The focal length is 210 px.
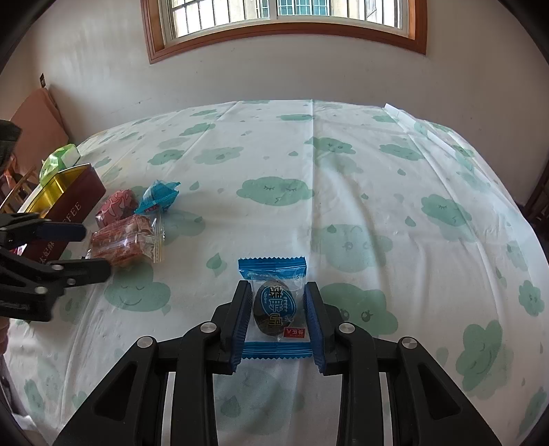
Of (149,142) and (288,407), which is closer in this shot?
(288,407)

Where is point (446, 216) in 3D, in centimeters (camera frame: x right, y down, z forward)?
(18.0, -1.0, 17.0)

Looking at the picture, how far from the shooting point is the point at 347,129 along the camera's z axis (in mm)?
311

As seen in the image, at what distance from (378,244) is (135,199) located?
245 millimetres

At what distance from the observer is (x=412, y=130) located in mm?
320

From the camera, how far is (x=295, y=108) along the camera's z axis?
1.287 ft

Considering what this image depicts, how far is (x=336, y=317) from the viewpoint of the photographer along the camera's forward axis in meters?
0.085

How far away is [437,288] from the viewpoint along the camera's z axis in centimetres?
12.1

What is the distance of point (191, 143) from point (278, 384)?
0.335 meters

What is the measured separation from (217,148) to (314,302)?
10.15 inches

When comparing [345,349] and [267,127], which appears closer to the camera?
[345,349]

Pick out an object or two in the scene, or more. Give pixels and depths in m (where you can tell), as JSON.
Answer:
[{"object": "white cloud-print cloth", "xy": [344, 191], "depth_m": 0.200}, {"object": "chair", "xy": [36, 125]}, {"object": "dark egg-shaped snack", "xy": [274, 305], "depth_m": 0.104}, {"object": "green pack", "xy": [61, 158]}]

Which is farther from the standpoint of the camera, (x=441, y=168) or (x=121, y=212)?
(x=441, y=168)

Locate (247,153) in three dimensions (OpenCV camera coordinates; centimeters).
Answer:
(-3.5, -9.0, 26.4)

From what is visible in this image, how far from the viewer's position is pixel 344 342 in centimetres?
6.8

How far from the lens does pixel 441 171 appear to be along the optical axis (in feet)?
0.746

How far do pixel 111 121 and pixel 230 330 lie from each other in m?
1.969

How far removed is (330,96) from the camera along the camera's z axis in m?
0.943
